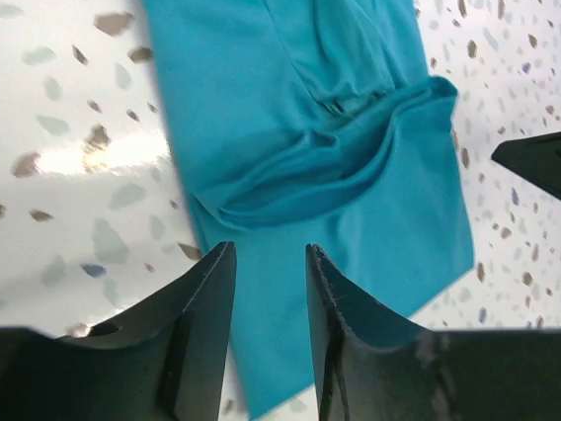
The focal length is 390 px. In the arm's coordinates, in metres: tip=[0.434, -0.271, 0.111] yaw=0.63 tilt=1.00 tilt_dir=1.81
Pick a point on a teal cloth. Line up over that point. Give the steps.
Teal cloth: pixel (309, 124)
Going straight down, the gripper lands at: (192, 233)
Gap right in the image ≈ 0.080 m
Gap up in the image ≈ 0.074 m
Image right, in the arm's axes = (cos(yaw), sin(yaw)) = (cos(0.63), sin(0.63)) = (0.808, 0.589)
Image up, in the arm's axes = (-sin(yaw), cos(yaw)) = (-0.589, 0.808)
Move = gap right * image right + gap up * image up = 0.080 * (0.808, 0.589) + 0.074 * (-0.589, 0.808) = (0.021, 0.107) m
Goal = tip + move = (0.434, -0.271) + (0.021, 0.107) = (0.455, -0.164) m
Length of the move = sqrt(0.021^2 + 0.107^2) = 0.109 m
Already lined up (within 0.02 m)? 0.109 >= 0.02, so no
